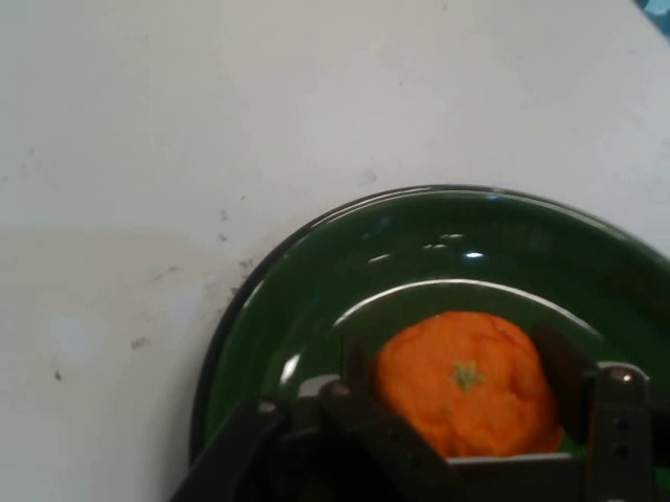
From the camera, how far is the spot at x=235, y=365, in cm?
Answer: 22 cm
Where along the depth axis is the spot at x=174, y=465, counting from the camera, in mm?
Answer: 222 mm
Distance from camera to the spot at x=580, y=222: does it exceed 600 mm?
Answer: no
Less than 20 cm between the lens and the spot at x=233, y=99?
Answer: no
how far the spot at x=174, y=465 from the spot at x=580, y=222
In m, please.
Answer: 0.20 m
